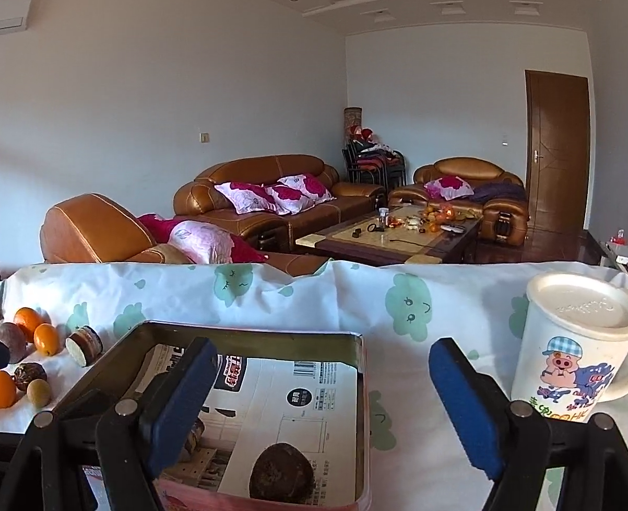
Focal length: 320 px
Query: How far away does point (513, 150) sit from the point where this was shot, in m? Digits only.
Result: 3.392
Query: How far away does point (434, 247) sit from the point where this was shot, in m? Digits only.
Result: 1.580
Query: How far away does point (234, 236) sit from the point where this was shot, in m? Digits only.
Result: 1.558
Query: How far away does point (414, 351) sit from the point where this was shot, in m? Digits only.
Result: 0.269
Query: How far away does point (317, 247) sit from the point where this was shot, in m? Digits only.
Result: 1.684
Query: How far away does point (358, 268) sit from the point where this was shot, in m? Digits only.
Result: 0.318
